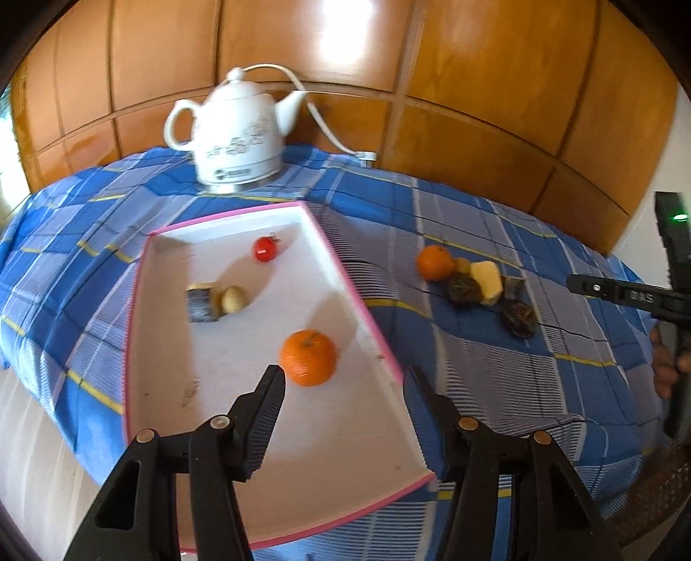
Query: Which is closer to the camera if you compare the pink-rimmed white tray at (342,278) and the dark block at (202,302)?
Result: Measured from the camera, the closer of the pink-rimmed white tray at (342,278) and the dark block at (202,302) is the dark block.
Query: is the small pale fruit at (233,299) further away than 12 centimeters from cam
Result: yes
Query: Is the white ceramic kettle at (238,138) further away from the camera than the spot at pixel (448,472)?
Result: yes
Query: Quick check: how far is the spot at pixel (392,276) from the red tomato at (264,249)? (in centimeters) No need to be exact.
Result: Measured in 3D, the distance from the spot at pixel (392,276) to the red tomato at (264,249) is 13 centimeters.
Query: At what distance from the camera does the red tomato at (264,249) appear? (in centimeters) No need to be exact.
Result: The red tomato at (264,249) appears at a camera distance of 25 centimeters.
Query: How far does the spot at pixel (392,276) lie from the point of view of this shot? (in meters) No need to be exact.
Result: The distance between the lens and the spot at pixel (392,276) is 0.26 meters.
